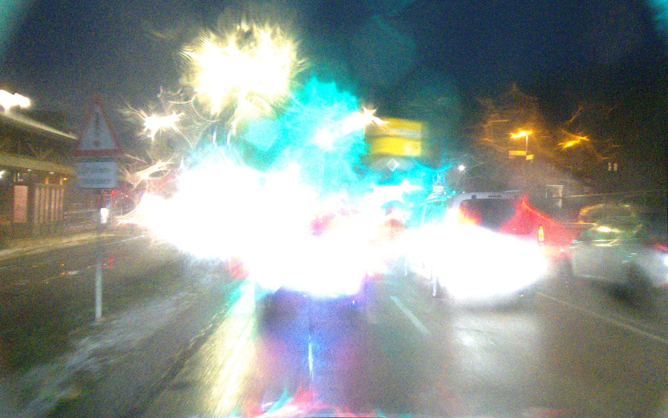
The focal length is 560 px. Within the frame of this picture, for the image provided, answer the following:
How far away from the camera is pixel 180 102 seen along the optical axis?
6339 mm

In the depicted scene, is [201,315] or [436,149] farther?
[436,149]

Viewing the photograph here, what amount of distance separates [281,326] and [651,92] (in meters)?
18.6

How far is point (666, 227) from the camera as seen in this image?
872cm

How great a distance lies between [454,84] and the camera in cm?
3210

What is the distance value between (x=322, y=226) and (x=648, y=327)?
15.2ft

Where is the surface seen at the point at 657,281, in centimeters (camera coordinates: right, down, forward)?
(488, 111, 863)

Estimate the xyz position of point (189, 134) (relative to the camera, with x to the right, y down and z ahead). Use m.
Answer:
(-1.74, -0.78, 6.53)

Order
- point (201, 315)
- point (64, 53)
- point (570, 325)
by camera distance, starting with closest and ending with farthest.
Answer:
1. point (64, 53)
2. point (201, 315)
3. point (570, 325)

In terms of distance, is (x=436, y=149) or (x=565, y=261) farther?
(x=436, y=149)

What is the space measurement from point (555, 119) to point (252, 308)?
1044 inches

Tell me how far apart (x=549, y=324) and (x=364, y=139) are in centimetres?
2461

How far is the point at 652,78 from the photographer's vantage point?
20097 mm

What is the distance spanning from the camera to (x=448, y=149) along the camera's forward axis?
28.7m

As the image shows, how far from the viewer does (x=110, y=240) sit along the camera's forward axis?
72.6 ft

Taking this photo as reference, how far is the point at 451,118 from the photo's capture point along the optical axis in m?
32.4

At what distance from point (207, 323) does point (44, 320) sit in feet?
6.20

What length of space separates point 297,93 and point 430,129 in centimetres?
4784

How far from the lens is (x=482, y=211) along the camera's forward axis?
890cm

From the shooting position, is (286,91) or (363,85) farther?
(286,91)

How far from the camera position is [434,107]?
1279 inches

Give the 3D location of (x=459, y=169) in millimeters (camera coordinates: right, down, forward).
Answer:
(6145, -1769, 28730)

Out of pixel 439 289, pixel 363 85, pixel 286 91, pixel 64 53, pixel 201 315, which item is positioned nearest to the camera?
pixel 64 53
